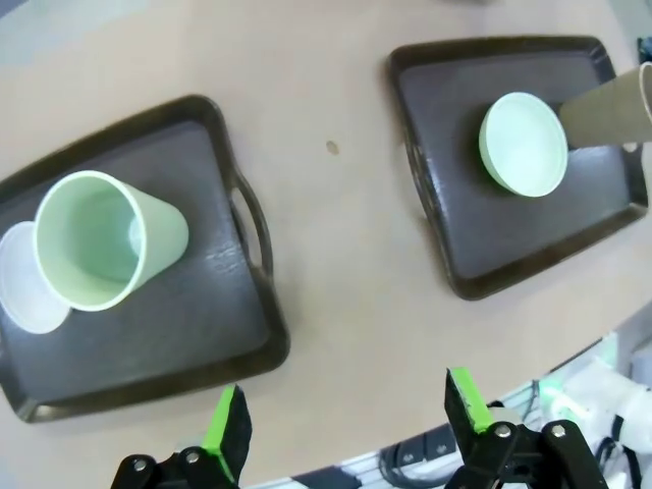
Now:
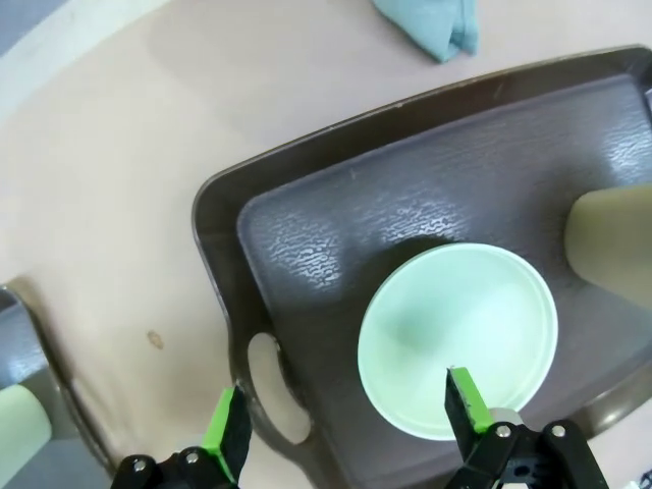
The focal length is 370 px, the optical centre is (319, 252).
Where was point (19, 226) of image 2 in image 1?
[226, 71]
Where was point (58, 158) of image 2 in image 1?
[267, 37]
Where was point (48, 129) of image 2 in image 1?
[258, 19]
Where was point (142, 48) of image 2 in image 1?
out of view
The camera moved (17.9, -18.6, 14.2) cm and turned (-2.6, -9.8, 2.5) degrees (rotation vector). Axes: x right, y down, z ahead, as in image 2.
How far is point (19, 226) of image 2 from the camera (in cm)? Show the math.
Match in image 1: (226, 71)
Lens distortion: too large to triangulate
Estimated depth ~ 21.3 cm
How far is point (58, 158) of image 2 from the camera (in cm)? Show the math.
Match in image 1: (267, 37)
Lens distortion: too large to triangulate
Estimated depth ~ 21.2 cm
